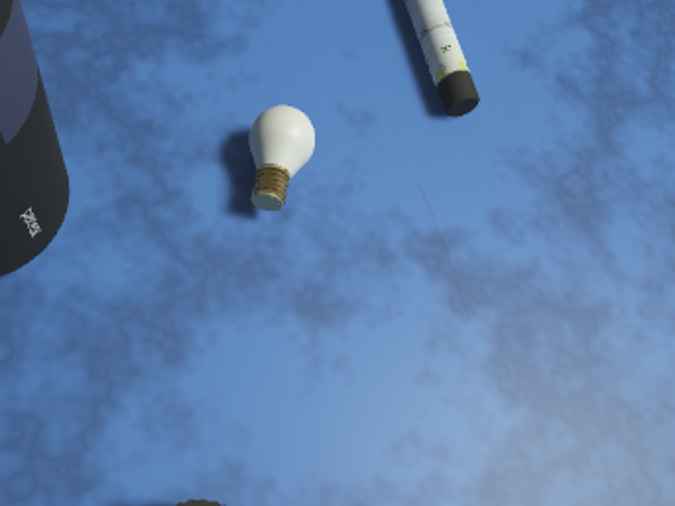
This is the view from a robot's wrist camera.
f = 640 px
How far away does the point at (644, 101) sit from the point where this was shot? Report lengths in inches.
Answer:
Estimated at 11.8 inches.
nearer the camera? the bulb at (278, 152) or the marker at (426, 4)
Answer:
The closer one is the bulb.
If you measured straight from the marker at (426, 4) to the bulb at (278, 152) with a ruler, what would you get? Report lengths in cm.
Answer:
Looks like 10.2 centimeters.
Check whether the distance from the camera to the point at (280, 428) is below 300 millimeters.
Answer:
Yep
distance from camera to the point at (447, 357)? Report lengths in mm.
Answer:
227 millimeters from the camera.
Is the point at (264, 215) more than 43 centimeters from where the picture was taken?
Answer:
Nope
